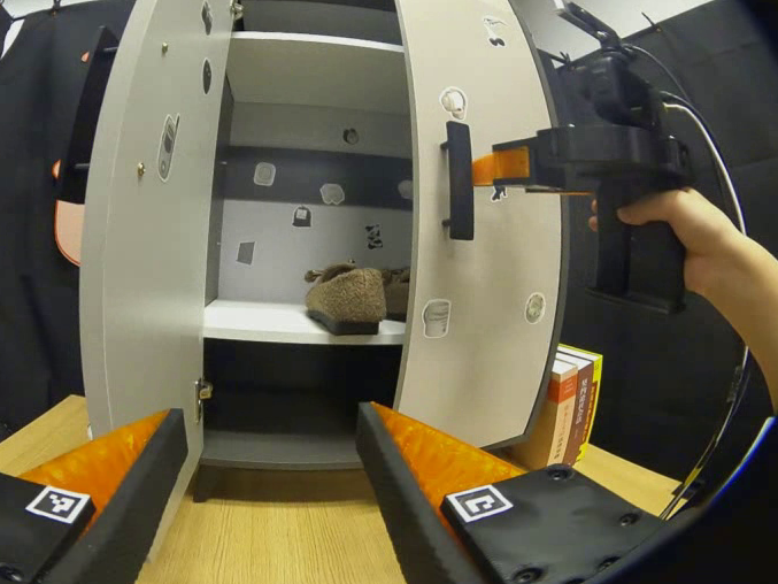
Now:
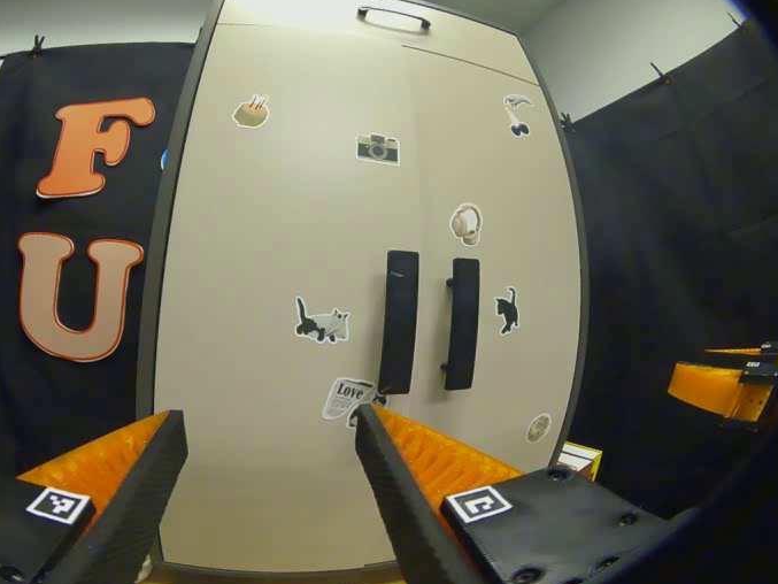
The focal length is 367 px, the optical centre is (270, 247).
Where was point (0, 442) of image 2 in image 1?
[33, 368]
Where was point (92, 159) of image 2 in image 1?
hidden
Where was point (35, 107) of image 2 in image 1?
[58, 58]
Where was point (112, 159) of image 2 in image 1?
hidden
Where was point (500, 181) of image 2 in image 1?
[475, 81]
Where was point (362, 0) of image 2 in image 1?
out of view
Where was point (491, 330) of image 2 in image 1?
[477, 200]
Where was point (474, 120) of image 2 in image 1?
[449, 35]
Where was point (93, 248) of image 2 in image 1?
hidden
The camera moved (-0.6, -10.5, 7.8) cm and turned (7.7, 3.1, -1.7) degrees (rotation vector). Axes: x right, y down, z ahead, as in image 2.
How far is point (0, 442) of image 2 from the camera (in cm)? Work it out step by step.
Same point in image 1: (33, 368)
Lens distortion: too large to triangulate
Estimated depth ≈ 63.1 cm
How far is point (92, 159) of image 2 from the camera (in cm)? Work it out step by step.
Same point in image 1: hidden, so can't triangulate
Estimated depth ≈ 79.5 cm
